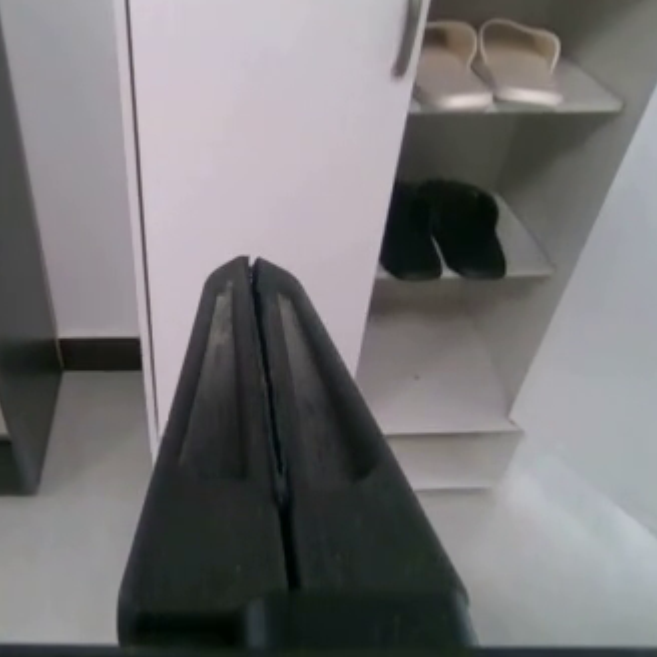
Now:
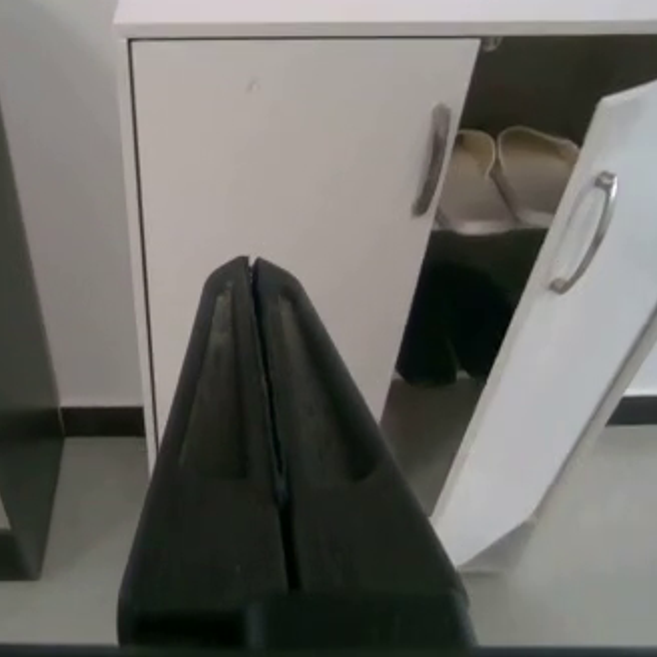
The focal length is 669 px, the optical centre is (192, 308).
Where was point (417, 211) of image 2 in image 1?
[395, 73]
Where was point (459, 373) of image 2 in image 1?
[446, 272]
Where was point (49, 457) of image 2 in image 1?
[47, 389]
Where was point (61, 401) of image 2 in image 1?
[58, 332]
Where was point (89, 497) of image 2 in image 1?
[86, 423]
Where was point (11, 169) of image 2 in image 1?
[9, 81]
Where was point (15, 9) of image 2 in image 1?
out of view
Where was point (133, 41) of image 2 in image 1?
out of view
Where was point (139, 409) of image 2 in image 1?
[135, 341]
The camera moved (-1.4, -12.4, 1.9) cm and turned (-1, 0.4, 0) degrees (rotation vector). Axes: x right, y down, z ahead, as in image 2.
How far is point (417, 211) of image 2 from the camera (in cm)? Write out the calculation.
In image 1: (395, 73)
Lens distortion: small
Without the rotation = (395, 73) rotated by (1, -0.4, 0) degrees = (391, 60)
Parallax in y = 60 - 211 = -151 px
Pixels from centre = 60 - 308 = -248 px
Depth = (focal length * move down - pixels from centre * move ahead) / parallax = (669 * (-12.4) - (-248) * 1.9) / (-151) = (-8295.6 - (-471.2)) / (-151) = -7824.4 / (-151) = 51.8 cm
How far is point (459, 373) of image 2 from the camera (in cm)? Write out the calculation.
In image 1: (446, 272)
Lens distortion: small
Without the rotation = (446, 272) rotated by (1, -0.4, 0) degrees = (441, 260)
Parallax in y = 260 - 373 = -113 px
Pixels from centre = 260 - 308 = -48 px
Depth = (focal length * move down - pixels from centre * move ahead) / parallax = (669 * (-12.4) - (-48) * 1.9) / (-113) = (-8295.6 - (-91.2)) / (-113) = -8204.4 / (-113) = 72.6 cm
